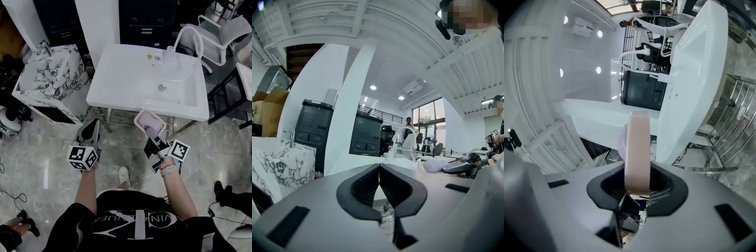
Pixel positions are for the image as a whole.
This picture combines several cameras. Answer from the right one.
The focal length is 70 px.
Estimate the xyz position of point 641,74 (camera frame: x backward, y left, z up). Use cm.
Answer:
(-82.3, -12.5, 65.4)

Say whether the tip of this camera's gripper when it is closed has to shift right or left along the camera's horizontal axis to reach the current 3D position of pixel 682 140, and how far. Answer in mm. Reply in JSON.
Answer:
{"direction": "right", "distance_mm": 172}

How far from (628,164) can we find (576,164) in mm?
3087

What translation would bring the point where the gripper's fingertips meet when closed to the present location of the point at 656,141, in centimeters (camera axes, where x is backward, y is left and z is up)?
(-76.1, -30.9, -13.4)

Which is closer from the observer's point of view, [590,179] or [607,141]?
[590,179]

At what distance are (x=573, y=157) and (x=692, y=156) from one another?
3.00 meters

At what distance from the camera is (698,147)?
0.77m

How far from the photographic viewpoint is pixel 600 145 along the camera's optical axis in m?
2.83

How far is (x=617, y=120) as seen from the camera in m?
0.85

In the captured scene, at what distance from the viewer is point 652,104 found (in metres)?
0.91

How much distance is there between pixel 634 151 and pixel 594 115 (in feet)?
3.25

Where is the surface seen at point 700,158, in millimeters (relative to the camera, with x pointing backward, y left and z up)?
(-650, -890, -428)

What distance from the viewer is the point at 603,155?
3.12 metres

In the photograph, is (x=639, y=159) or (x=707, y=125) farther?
(x=707, y=125)

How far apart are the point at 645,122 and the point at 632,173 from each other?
6.2cm

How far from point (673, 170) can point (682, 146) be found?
0.22m

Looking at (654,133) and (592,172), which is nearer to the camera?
(592,172)

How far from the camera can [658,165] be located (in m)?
0.08

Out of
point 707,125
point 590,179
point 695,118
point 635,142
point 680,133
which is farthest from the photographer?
point 707,125

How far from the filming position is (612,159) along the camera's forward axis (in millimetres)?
2204

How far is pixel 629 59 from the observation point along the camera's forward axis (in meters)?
4.02

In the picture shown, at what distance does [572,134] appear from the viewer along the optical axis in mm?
1698

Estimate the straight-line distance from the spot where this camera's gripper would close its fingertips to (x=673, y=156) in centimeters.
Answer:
25.5

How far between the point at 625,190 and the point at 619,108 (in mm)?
858

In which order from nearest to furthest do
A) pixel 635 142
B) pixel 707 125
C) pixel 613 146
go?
pixel 635 142 < pixel 707 125 < pixel 613 146

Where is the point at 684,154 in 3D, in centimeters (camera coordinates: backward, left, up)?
(-73.1, -66.0, -36.0)

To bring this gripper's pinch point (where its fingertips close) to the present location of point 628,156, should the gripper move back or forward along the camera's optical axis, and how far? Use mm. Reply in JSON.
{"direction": "back", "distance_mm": 26}
